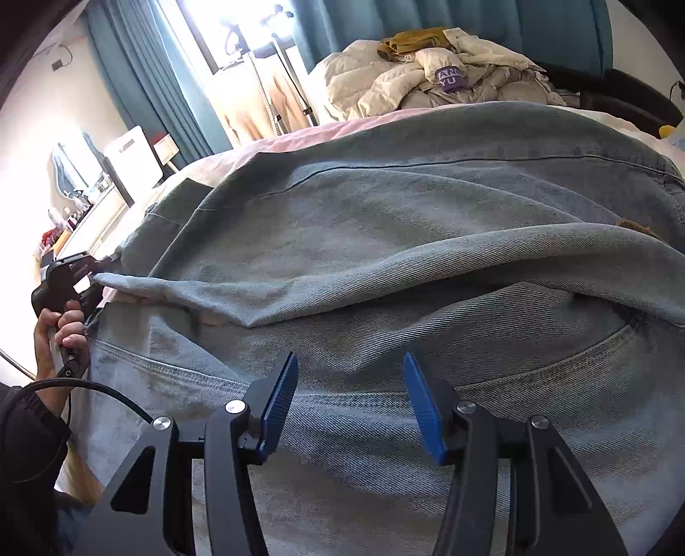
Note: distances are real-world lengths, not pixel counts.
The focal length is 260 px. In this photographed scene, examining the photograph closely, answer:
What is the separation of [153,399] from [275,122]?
1.211m

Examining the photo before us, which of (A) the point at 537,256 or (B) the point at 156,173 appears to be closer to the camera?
(A) the point at 537,256

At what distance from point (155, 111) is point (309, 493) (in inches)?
78.62

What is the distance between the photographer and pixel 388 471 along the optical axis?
104mm

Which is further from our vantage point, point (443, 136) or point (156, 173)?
point (156, 173)

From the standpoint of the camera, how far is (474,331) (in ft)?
0.407

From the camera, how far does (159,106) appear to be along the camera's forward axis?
102.7cm

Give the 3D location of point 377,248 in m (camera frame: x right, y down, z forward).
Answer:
(0.021, -0.028, 0.185)

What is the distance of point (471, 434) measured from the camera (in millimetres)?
63

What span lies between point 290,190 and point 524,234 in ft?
0.735

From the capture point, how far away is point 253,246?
0.239 metres

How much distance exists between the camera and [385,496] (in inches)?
3.76

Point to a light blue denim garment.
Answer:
(428,240)

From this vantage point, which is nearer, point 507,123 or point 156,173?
point 507,123

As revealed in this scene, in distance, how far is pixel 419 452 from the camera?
0.107 metres

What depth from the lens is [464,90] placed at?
569 mm

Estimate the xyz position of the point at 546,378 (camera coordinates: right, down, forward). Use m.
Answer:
(0.108, 0.049, 0.107)
